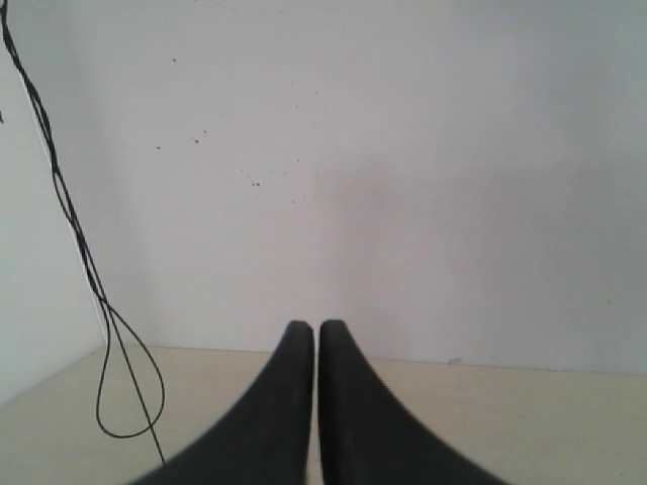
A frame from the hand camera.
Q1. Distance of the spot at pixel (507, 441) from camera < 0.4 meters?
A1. nope

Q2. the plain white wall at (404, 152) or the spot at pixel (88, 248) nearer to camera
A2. the plain white wall at (404, 152)

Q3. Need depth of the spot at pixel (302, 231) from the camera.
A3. ~79.8 centimeters

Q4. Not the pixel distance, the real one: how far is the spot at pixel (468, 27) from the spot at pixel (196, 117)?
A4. ~42.9 centimeters

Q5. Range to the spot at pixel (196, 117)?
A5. ~80.0 centimeters

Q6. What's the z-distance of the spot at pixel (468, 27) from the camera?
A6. ~61.0 centimeters

